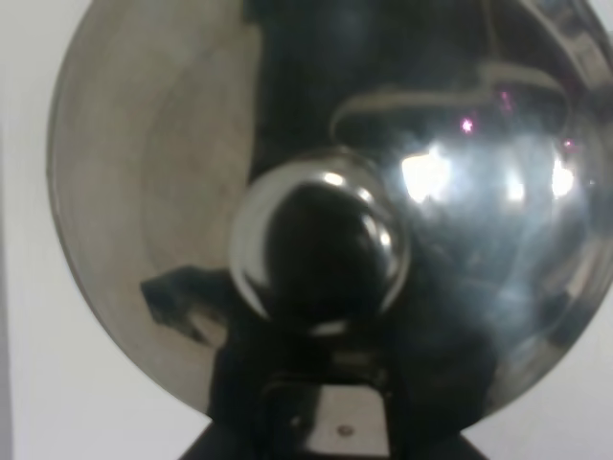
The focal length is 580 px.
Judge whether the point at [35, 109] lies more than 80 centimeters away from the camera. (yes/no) no
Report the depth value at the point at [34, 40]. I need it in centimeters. Estimated at 31.0 centimeters.
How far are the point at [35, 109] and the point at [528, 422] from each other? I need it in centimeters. Somewhere around 29.6 centimeters.
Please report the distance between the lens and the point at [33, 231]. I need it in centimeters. It's roughly 34.2 centimeters from the lens.
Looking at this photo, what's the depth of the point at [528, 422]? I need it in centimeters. The camera is 26.5 centimeters from the point at [528, 422].
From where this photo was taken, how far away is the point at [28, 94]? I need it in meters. Roughly 0.320 meters from the viewpoint.
